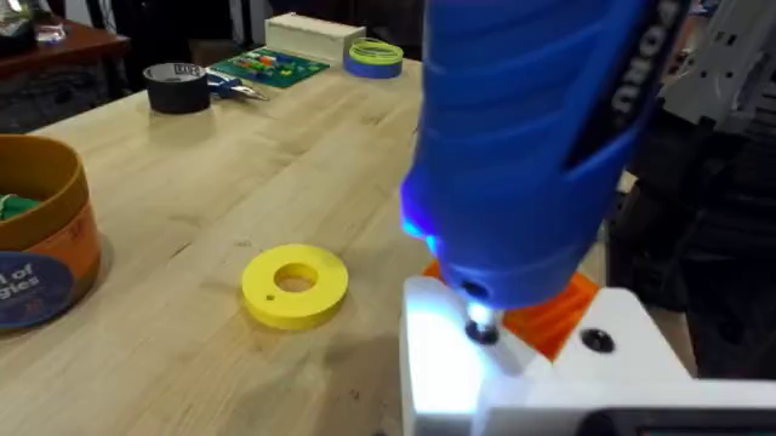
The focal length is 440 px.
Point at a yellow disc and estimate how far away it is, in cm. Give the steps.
Pixel: (292, 310)
Edge pixels: (243, 287), (346, 287)
Span in the image = 346 - 243 = 103 px
Actual span ~ 8.4 cm
Depth = focal length * actual span / span in the image = 440 * 8.4 / 103 = 35.9 cm
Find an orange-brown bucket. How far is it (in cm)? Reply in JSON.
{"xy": [50, 240], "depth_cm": 29.9}
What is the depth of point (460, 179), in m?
0.110
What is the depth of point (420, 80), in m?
0.877
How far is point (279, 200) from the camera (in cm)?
49.1
